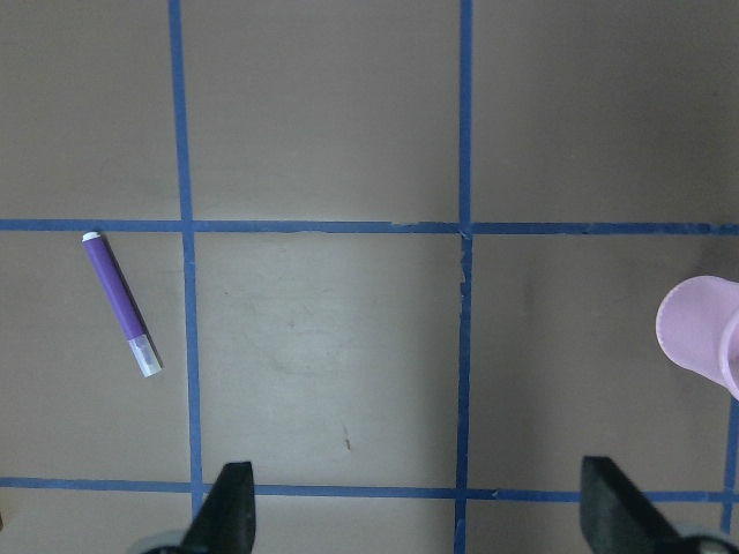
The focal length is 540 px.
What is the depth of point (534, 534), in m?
0.49
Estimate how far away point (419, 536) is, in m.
0.49
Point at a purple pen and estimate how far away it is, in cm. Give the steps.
Location: (94, 242)
Opposite edges: (89, 232), (154, 373)
Span in pixels = sqrt((154 - 89)^2 + (373 - 232)^2) = 155 px
True span ≈ 13.6 cm
Depth = focal length * true span / span in pixels = 540 * 13.6 / 155 = 47.4 cm
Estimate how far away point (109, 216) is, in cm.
46.5
